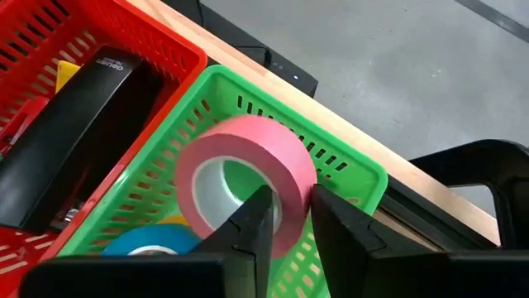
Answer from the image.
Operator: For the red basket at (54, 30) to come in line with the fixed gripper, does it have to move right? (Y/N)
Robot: Y
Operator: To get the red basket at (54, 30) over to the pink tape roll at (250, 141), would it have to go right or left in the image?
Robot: right
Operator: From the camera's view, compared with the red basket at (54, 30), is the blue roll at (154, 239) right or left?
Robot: right
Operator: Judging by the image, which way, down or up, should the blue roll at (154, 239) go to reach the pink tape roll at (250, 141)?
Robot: up
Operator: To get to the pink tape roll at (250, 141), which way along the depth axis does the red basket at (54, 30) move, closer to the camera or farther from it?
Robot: closer
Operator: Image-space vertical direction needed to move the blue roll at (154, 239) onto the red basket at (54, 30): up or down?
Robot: up
